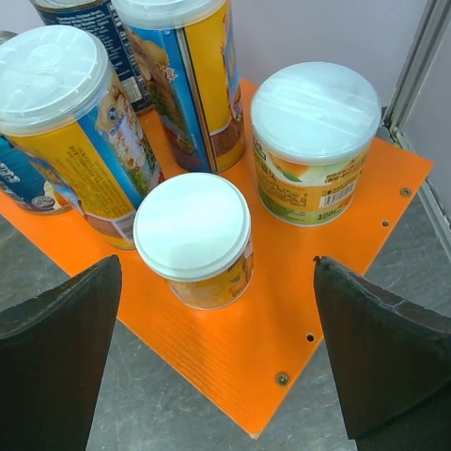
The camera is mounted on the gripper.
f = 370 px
Judging by the image, which way, down or up, should the yellow can near (48, 88) go to reach the short yellow-labelled can near (193, 221)?
Down.
Looking at this image, would you say the gripper sits to the right of the short yellow-labelled can near (193, 221)?
Yes.
On which side of the yellow can near (48, 88) do the gripper's jaws appear in the photo, left or right?
Right.
